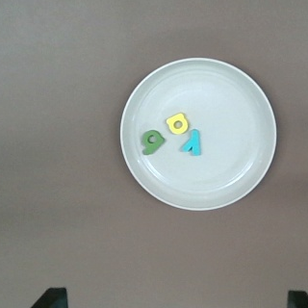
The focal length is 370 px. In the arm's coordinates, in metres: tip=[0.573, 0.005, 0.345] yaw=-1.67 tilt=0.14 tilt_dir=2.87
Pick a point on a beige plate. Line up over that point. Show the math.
Beige plate: pixel (222, 104)
Spot straight below the gripper: (200, 142)
Offset right in the image ≈ 0.029 m
Offset up in the image ≈ 0.050 m
Image right, in the arm's axes = (cos(yaw), sin(yaw)) = (cos(-1.67), sin(-1.67)) = (-0.099, -0.995)
Image up, in the arm's axes = (-sin(yaw), cos(yaw)) = (0.995, -0.099)
Move = offset right · image right + offset up · image up = 0.029 · (-0.099, -0.995) + 0.050 · (0.995, -0.099) = (0.047, -0.034) m
Target = tip + move = (0.573, 0.005) + (0.047, -0.034) = (0.620, -0.029) m
Length of the move = √(0.047² + (-0.034)²) = 0.058 m
Lined up before the move (within 0.02 m)? 0.058 ≥ 0.02, so no
